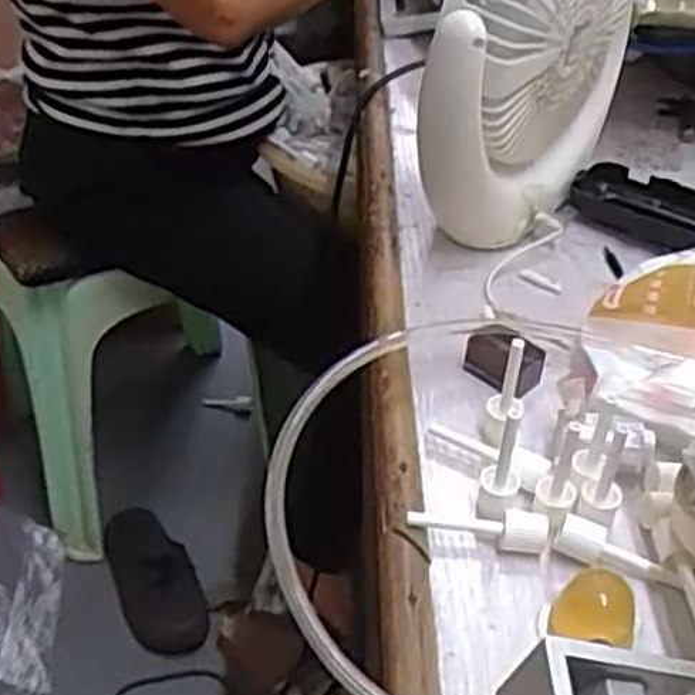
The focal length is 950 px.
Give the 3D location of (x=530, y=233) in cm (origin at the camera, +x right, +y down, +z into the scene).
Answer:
(12.3, -7.6, 62.7)

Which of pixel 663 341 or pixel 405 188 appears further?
pixel 405 188

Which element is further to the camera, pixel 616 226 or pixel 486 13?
pixel 616 226

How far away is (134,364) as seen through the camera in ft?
5.398

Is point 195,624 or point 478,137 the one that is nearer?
point 478,137

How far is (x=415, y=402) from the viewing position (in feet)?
1.657

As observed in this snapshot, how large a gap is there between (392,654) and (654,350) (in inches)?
9.20

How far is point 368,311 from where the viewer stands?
58.9 cm

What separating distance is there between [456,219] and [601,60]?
145mm

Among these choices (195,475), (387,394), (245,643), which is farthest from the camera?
(195,475)

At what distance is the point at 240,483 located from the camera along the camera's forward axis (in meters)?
1.443

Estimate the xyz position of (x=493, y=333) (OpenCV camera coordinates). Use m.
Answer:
(0.080, -0.008, 0.515)

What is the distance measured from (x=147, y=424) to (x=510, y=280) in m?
1.101

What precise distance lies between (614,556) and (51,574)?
539 mm

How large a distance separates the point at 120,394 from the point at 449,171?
3.798 feet

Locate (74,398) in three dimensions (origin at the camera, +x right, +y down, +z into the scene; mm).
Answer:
(-321, 61, 1163)

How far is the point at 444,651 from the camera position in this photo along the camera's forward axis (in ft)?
1.314

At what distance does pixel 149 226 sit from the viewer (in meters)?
0.999

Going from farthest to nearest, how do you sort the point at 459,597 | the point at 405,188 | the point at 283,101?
the point at 283,101 → the point at 405,188 → the point at 459,597

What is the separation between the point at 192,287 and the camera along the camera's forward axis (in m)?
1.031

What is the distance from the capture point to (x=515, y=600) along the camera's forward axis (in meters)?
0.419

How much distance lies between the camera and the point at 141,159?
941 mm

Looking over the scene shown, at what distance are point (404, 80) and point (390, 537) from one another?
0.455m
